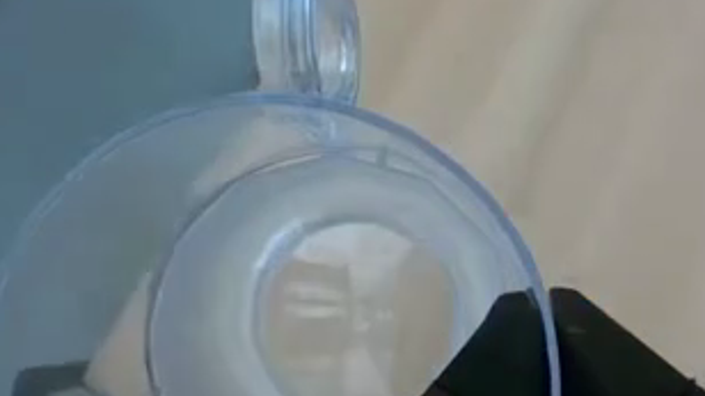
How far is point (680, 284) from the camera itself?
0.708 ft

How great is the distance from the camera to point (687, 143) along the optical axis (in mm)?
224

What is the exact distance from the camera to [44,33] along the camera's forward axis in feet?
4.979

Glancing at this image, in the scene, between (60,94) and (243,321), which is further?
(60,94)

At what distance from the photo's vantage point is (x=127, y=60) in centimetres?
144.4

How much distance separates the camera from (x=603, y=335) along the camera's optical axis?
8.3cm

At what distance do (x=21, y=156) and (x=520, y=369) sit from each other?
1521mm

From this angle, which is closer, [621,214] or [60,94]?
[621,214]

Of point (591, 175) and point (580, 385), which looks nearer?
point (580, 385)

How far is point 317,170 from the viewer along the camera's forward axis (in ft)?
0.491

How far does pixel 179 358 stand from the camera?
14.9 cm

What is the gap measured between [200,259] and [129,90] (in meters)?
1.342

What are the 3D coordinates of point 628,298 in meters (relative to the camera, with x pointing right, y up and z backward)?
(0.086, -0.031, -0.221)

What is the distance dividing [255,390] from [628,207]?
0.136 metres

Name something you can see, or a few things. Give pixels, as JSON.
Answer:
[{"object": "clear glass cup", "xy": [257, 317]}]

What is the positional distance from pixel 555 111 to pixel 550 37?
0.027m

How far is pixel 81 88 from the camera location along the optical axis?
1.460 metres

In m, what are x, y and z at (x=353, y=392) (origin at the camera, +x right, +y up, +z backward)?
(0.001, -0.039, -0.149)
